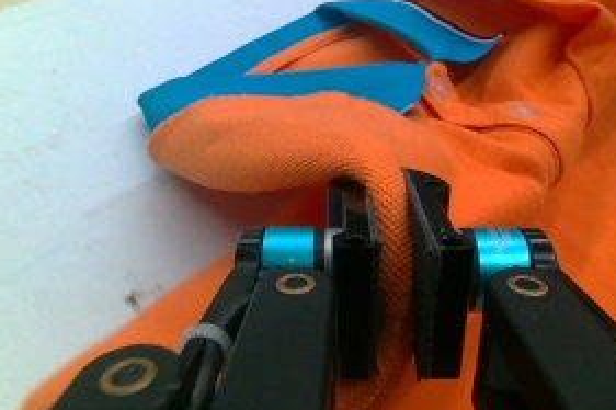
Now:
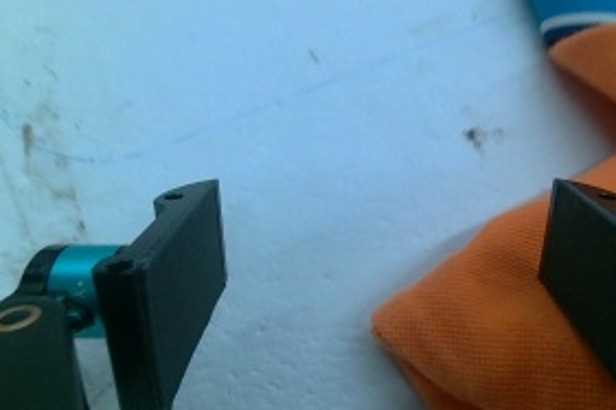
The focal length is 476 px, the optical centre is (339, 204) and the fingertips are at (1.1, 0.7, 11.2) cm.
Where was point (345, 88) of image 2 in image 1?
[13, 288]
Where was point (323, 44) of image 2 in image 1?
out of view
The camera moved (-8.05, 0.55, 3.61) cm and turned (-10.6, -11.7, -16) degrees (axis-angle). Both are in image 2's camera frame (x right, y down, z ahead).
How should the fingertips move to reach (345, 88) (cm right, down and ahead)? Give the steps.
Same point in image 1: (13, 288)
Lens distortion: small
Corrected for the turn = (13, 288) rotated by (10.6, 11.7, 16) degrees = (141, 125)
Parallax in x = 141 - 345 = -204 px
Pixels from centre = 141 - 339 = -198 px
Depth = (focal length * move right - pixels from centre * move ahead) / parallax = (476 * (-8.05) - (-198) * 3.61) / (-204) = (-3831.8 - (-714.78)) / (-204) = -3117.02 / (-204) = 15.3 cm
Right of the camera = (x - centre x) * depth / focal length = (345 - 339) * 15.3 / 476 = 0.2 cm
Down from the camera = (y - centre y) * depth / focal length = (88 - 204) * 15.3 / 476 = -3.7 cm
From the fingertips = (right, down, depth) - fingertips = (0.2, -3.7, 15.3) - (1.1, 0.7, 11.2) = (-0.9, -4.4, 4.1) cm
If I closed now, would that point be between the fingertips? no
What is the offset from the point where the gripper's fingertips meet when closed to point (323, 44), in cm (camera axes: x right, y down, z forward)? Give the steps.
Same point in image 1: out of view, so can't triangulate
Depth ≈ 16.0 cm
Right of the camera = (x - centre x) * depth / focal length = (323 - 339) * 16.0 / 476 = -0.5 cm
Down from the camera = (y - centre y) * depth / focal length = (44 - 204) * 16.0 / 476 = -5.4 cm
From the fingertips = (right, down, depth) - fingertips = (-0.5, -5.4, 16.0) - (1.1, 0.7, 11.2) = (-1.6, -6.1, 4.8) cm
If I closed now, would that point be between the fingertips? no
